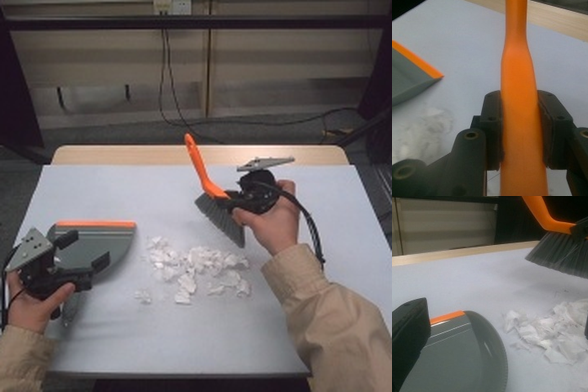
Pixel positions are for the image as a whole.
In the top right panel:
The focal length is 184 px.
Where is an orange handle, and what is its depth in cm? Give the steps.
Pixel: (518, 116)
Edge pixels: (501, 95), (538, 95)
Size in pixels = 538 - 501 = 37 px
Actual size: about 1.9 cm
Depth = focal length * actual size / size in pixels = 184 * 1.9 / 37 = 9.4 cm
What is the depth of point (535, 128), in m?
0.09
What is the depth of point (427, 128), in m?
0.24
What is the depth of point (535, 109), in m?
0.09
